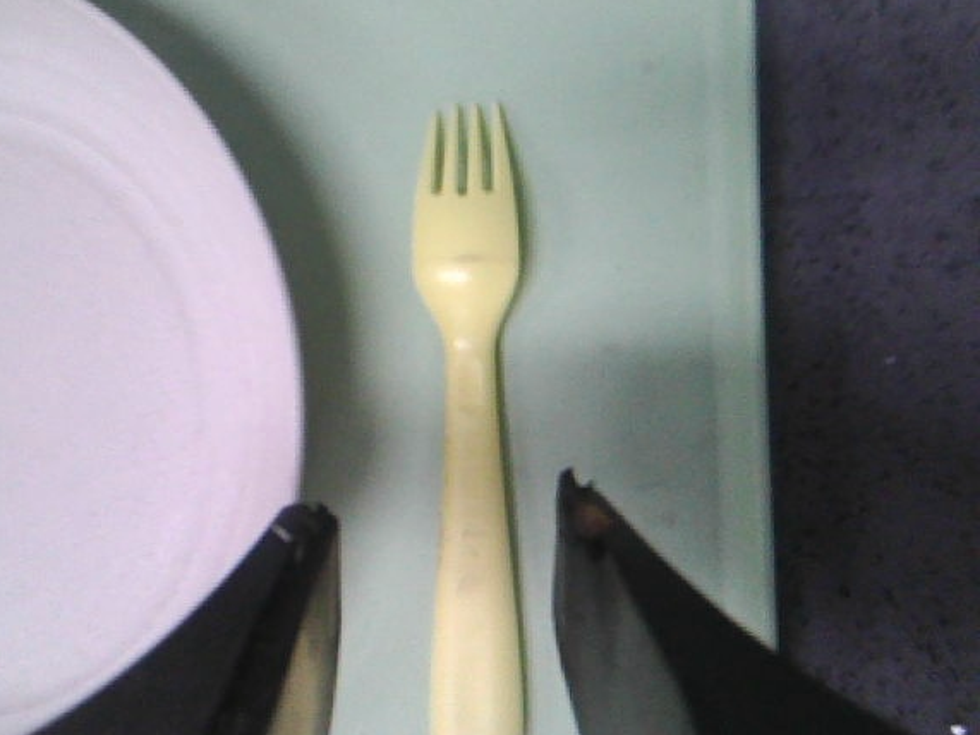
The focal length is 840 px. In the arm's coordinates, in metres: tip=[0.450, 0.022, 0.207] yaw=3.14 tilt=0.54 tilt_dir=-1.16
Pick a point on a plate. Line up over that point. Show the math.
Plate: pixel (93, 380)
Going straight down, the gripper lands at: (529, 511)
Gap right in the picture ≈ -0.111 m
Gap up in the picture ≈ 0.035 m
Picture right, in the arm's axes = (cos(yaw), sin(yaw)) = (cos(3.14), sin(3.14)) = (-1.000, 0.002)
Picture up, in the arm's axes = (-sin(yaw), cos(yaw)) = (-0.002, -1.000)
Move = gap right × picture right + gap up × picture up = -0.111 × (-1.000, 0.002) + 0.035 × (-0.002, -1.000) = (0.111, -0.035) m
Target = tip + move = (0.450, 0.022) + (0.111, -0.035) = (0.561, -0.013) m
Length of the move = √(0.111² + (-0.035)²) = 0.116 m
Lined up before moving (within 0.02 m)? 0.116 ≥ 0.02, so no
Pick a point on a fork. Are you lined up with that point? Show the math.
Fork: pixel (467, 213)
Going straight down, the gripper lands at: (529, 511)
Gap right in the picture ≈ -0.010 m
Gap up in the picture ≈ 0.069 m
Picture right, in the arm's axes = (cos(yaw), sin(yaw)) = (cos(3.14), sin(3.14)) = (-1.000, 0.002)
Picture up, in the arm's axes = (-sin(yaw), cos(yaw)) = (-0.002, -1.000)
Move = gap right × picture right + gap up × picture up = -0.010 × (-1.000, 0.002) + 0.069 × (-0.002, -1.000) = (0.010, -0.069) m
Target = tip + move = (0.450, 0.022) + (0.010, -0.069) = (0.460, -0.047) m
Length of the move = √(0.010² + (-0.069)²) = 0.070 m
Lined up (within 0.02 m)? 0.070 ≥ 0.02, so no
